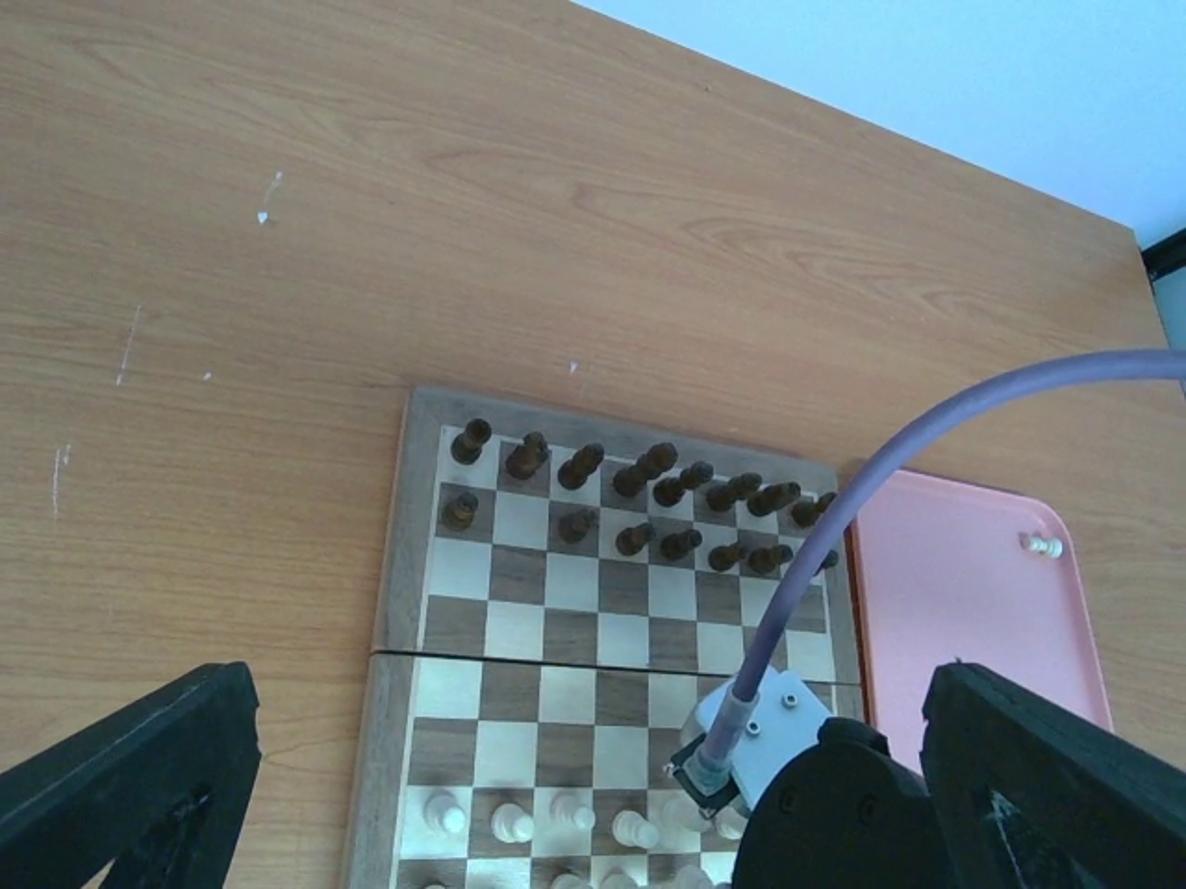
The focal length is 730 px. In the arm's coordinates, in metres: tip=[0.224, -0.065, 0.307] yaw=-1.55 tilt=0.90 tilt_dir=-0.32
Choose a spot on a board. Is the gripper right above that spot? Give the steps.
Board: at (542, 658)
Where the gripper would land: (358, 738)
Error right in the picture ~ 0.086 m
Error up in the picture ~ 0.039 m
Picture right, in the arm's axes = (cos(yaw), sin(yaw)) = (cos(-1.55), sin(-1.55)) = (0.021, -1.000)
Picture up, in the arm's axes = (-sin(yaw), cos(yaw)) = (1.000, 0.021)
Move = error right * picture right + error up * picture up = 0.086 * (0.021, -1.000) + 0.039 * (1.000, 0.021) = (0.041, -0.085) m
Goal = tip + move = (0.224, -0.065) + (0.041, -0.085) = (0.265, -0.150) m
Distance to move = sqrt(0.041**2 + (-0.085)**2) = 0.094 m
Lined up (within 0.02 m)? 0.094 >= 0.02, so no
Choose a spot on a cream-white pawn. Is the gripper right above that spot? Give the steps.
Cream-white pawn: at (632, 828)
Where the gripper would land: (358, 738)
Error right in the picture ~ 0.129 m
Error up in the picture ~ -0.041 m
Picture right, in the arm's axes = (cos(yaw), sin(yaw)) = (cos(-1.55), sin(-1.55)) = (0.021, -1.000)
Picture up, in the arm's axes = (-sin(yaw), cos(yaw)) = (1.000, 0.021)
Move = error right * picture right + error up * picture up = 0.129 * (0.021, -1.000) + (-0.041) * (1.000, 0.021) = (-0.038, -0.130) m
Goal = tip + move = (0.224, -0.065) + (-0.038, -0.130) = (0.186, -0.195) m
Distance to move = sqrt((-0.038)**2 + (-0.130)**2) = 0.135 m
Lined up (within 0.02 m)? 0.135 >= 0.02, so no
